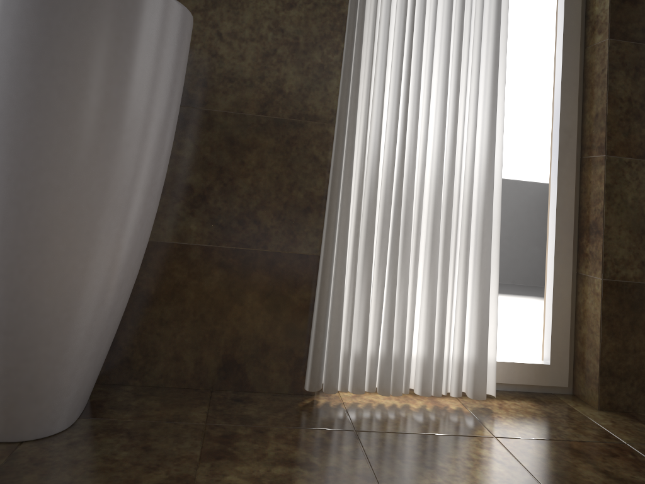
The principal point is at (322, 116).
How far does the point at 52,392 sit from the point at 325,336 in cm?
63

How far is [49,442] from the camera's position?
1042 mm

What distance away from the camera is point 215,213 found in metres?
1.44

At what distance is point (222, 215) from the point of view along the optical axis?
1441 mm

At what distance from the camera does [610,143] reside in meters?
1.62

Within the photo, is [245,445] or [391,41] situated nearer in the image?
[245,445]

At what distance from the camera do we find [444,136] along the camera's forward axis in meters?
1.50

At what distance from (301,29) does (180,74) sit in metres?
0.43

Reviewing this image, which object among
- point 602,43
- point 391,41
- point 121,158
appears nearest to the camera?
point 121,158

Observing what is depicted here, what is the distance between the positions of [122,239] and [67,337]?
202mm

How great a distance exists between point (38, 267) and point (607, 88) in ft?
5.13

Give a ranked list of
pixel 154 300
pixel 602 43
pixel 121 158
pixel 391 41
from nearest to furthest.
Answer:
pixel 121 158 → pixel 154 300 → pixel 391 41 → pixel 602 43

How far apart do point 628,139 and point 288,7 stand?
1081 millimetres

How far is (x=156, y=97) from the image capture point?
113 cm

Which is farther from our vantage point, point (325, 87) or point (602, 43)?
point (602, 43)

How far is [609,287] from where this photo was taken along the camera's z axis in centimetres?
156

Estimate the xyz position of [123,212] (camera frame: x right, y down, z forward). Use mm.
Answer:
(-396, 189, 1081)

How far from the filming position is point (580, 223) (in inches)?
66.6

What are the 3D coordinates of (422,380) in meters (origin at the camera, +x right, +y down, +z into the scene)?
(0.26, 0.68, 1.41)

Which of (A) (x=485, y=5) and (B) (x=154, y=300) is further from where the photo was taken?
(A) (x=485, y=5)

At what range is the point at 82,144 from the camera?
40.0 inches

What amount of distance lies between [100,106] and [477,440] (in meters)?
1.10

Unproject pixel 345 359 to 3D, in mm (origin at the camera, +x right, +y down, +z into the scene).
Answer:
(59, 619, 1388)
